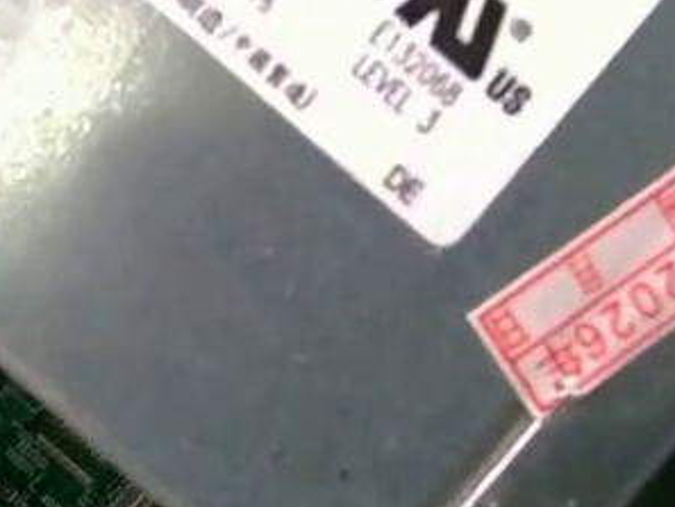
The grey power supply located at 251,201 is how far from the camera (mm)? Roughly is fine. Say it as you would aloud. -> forty-six millimetres
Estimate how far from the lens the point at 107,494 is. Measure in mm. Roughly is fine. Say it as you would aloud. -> one hundred eighty-one millimetres
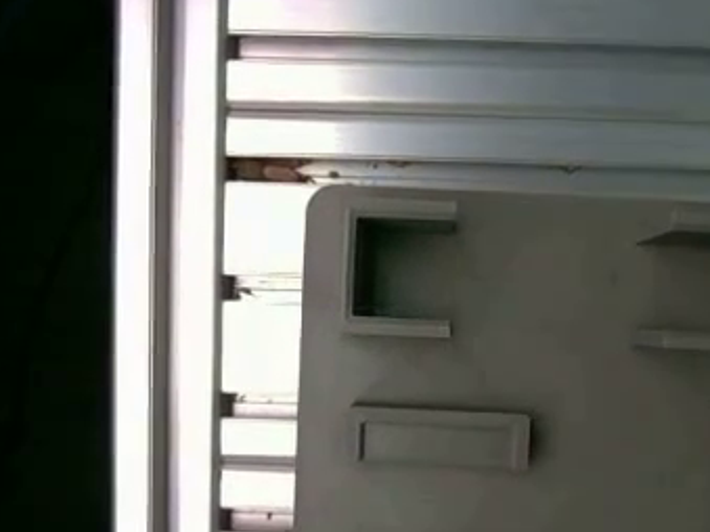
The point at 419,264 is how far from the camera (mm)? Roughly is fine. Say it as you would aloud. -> two hundred seventy-three millimetres
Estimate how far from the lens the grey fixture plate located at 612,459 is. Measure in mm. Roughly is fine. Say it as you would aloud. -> two hundred sixty-four millimetres
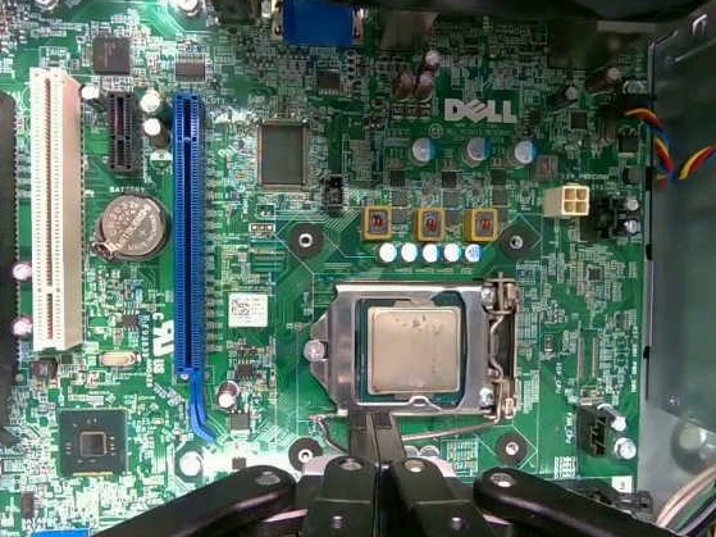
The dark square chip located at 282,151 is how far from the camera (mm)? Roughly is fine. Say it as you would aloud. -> one hundred seventy-four millimetres
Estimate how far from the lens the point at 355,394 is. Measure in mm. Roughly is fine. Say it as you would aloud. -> one hundred seventy-six millimetres
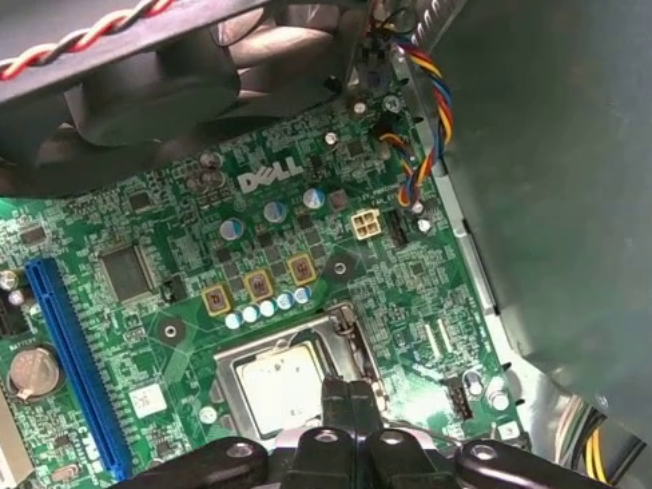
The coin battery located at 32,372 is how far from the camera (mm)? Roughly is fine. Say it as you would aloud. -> two hundred fourteen millimetres
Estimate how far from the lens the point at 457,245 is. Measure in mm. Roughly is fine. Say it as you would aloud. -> two hundred twenty-four millimetres
